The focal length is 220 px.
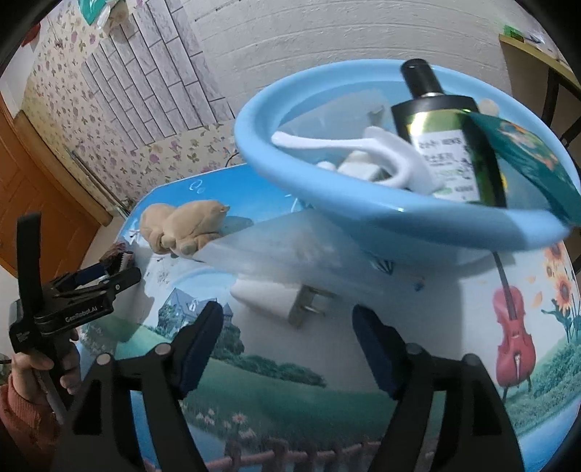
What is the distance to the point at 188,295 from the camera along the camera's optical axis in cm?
17.5

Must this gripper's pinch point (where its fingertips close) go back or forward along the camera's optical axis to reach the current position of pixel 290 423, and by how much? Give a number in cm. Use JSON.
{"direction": "back", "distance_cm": 2.8}

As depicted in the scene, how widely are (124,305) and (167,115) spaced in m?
0.812

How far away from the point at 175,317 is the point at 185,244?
64 mm

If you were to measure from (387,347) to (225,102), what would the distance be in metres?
0.795

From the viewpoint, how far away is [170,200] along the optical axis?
27.8 centimetres

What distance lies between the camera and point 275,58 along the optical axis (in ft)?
1.527

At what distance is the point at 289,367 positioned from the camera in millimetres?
123

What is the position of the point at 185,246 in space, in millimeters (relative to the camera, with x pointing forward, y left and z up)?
(159, 80, -1)

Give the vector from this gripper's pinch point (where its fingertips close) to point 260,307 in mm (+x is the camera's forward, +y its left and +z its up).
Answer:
(-1, 18, -1)

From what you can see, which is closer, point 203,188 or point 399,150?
point 399,150

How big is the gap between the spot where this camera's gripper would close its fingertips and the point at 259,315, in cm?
3.1

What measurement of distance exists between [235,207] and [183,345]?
17.0 centimetres

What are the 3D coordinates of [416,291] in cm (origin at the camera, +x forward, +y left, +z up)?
(12.8, -8.5, -3.1)

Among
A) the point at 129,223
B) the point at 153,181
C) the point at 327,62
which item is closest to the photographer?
the point at 129,223

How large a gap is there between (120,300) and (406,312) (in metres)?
0.277

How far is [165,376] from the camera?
0.056 meters

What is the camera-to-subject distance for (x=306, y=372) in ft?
0.390

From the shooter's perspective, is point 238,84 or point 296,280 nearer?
point 296,280

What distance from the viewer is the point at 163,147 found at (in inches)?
32.62

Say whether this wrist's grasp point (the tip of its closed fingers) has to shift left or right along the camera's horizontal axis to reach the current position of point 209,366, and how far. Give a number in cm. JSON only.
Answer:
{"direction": "left", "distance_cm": 5.7}

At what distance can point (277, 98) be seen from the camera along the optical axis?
0.525 ft

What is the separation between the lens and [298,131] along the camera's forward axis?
13.1 cm

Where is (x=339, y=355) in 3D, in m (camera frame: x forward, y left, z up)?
(0.120, -0.031, -0.067)

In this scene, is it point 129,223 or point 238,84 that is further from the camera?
point 238,84

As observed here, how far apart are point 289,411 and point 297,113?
228mm

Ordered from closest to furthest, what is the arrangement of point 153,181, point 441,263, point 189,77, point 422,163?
point 422,163
point 441,263
point 189,77
point 153,181
